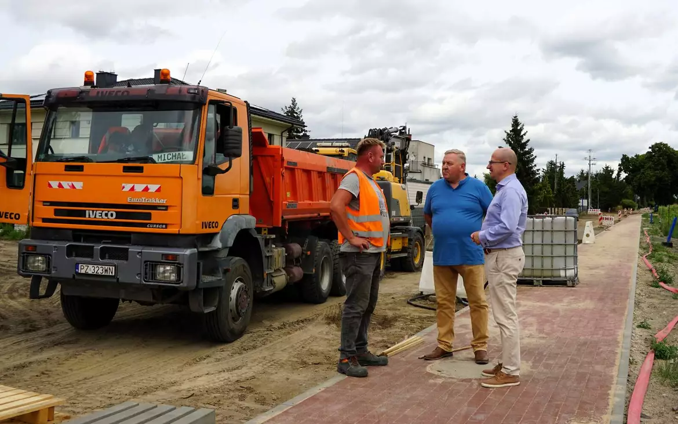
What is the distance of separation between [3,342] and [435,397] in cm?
558

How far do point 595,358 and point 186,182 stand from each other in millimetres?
4850

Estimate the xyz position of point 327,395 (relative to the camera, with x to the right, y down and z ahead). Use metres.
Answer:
(-0.10, 1.57, 5.55)

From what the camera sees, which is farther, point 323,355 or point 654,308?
point 654,308

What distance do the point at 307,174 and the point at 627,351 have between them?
553cm

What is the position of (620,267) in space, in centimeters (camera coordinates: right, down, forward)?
(749, 147, 1727)

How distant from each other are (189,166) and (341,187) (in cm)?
210

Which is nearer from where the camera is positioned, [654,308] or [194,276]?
[194,276]

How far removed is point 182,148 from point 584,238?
23.1 m

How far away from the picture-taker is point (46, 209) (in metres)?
7.68

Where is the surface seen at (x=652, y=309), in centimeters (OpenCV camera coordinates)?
(535, 166, 1105)

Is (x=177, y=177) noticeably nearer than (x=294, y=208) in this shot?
Yes

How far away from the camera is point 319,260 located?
1110cm

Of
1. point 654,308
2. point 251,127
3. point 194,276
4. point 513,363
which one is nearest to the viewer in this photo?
point 513,363

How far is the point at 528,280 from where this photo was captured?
13.6m

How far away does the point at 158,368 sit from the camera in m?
7.07

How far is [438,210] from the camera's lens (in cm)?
668

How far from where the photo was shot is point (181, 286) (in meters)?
7.11

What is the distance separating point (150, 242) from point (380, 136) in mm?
11382

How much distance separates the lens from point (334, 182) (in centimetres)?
1209

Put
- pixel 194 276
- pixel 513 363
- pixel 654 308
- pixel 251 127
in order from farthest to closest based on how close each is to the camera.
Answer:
pixel 654 308 → pixel 251 127 → pixel 194 276 → pixel 513 363

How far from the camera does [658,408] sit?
5.72 meters

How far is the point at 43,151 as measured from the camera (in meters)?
7.75
